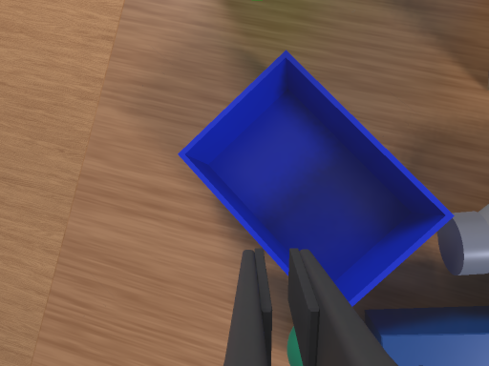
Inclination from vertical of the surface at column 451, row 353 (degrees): 90 degrees
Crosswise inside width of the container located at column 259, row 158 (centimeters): 6.7 centimetres
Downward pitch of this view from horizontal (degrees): 82 degrees
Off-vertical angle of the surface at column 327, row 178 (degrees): 90 degrees
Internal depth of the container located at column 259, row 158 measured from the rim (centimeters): 4.9 centimetres
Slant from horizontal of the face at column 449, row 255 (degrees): 90 degrees
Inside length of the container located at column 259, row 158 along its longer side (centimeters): 10.1 centimetres
